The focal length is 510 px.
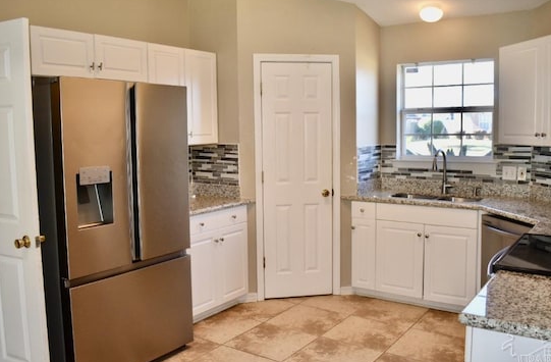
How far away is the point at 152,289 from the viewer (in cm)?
304

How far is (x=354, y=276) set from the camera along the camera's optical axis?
4.26 meters

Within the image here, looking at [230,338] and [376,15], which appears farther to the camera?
[376,15]

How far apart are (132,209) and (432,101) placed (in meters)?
2.90

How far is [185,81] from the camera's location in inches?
151

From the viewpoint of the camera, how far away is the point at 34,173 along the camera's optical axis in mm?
2474

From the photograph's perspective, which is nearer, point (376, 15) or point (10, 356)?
point (10, 356)

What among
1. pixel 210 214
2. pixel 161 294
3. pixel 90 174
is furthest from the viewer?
pixel 210 214

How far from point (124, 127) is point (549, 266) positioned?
2.15 metres

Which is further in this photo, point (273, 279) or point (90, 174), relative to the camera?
point (273, 279)

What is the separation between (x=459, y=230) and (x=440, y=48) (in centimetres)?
164

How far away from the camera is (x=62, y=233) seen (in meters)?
2.58

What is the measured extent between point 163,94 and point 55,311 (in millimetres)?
1322

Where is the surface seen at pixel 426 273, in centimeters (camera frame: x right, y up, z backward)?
(116, -71, -394)

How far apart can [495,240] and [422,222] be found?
58cm

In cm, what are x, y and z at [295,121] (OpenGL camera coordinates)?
(16, 48, -413)

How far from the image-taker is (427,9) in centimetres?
386

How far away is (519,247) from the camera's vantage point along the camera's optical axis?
2.31 meters

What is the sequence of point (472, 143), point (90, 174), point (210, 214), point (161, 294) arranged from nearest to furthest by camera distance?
point (90, 174)
point (161, 294)
point (210, 214)
point (472, 143)

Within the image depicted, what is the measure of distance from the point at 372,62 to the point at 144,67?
6.62 feet

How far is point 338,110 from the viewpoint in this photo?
416cm

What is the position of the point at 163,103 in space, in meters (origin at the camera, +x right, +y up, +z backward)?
(-0.66, 0.46, -3.01)

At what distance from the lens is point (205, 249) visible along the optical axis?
3704 mm
